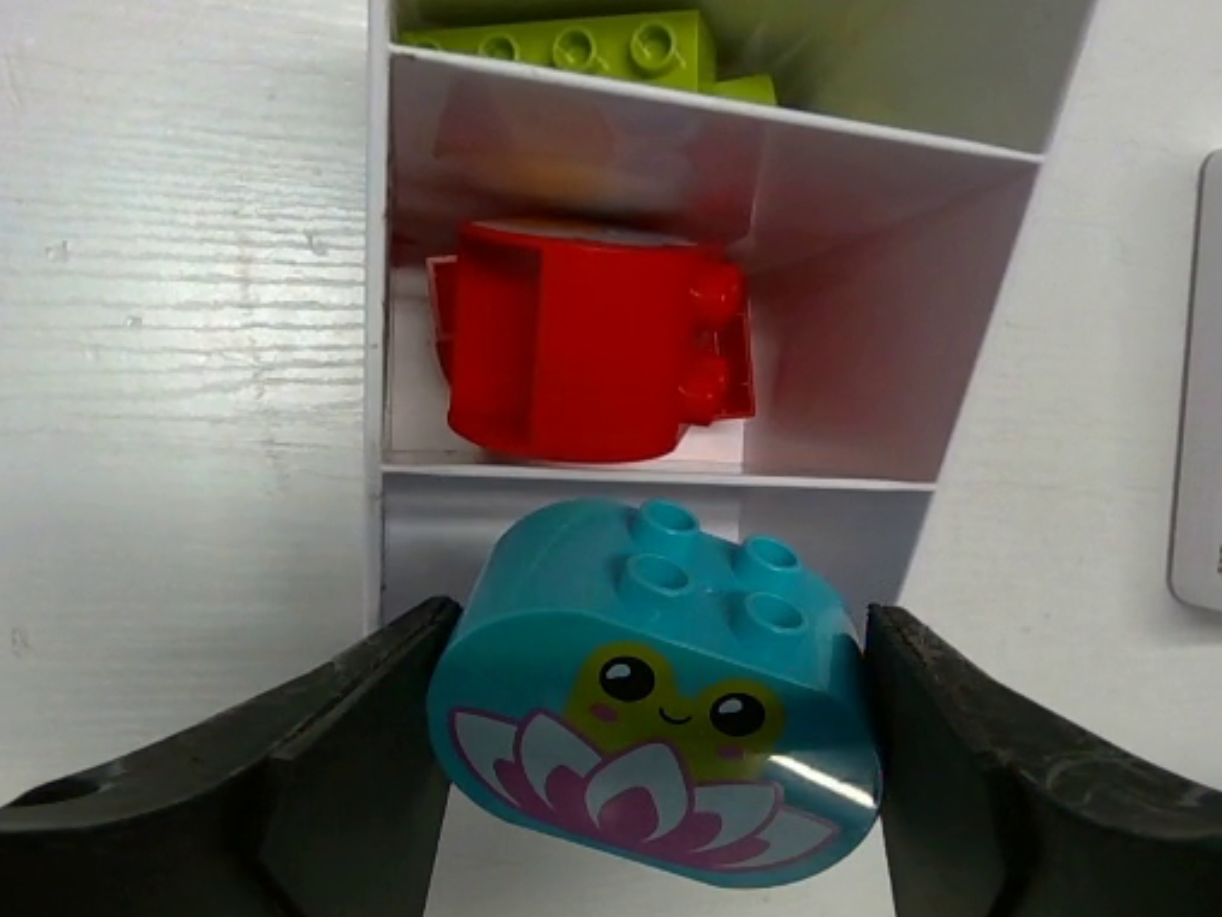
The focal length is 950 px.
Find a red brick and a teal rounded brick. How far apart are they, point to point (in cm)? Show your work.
Red brick: at (585, 345), depth ≈ 13.7 cm
Teal rounded brick: at (653, 701), depth ≈ 11.4 cm
Gap across the image ≈ 4.8 cm
Depth gap = 13.7 − 11.4 = 2.3 cm
Straight-line distance = √(gap across the image² + depth gap²) = √(4.8² + 2.3²) = 5.3 cm
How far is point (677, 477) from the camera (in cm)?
15.0
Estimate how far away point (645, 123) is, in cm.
12.8
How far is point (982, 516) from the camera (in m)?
0.275
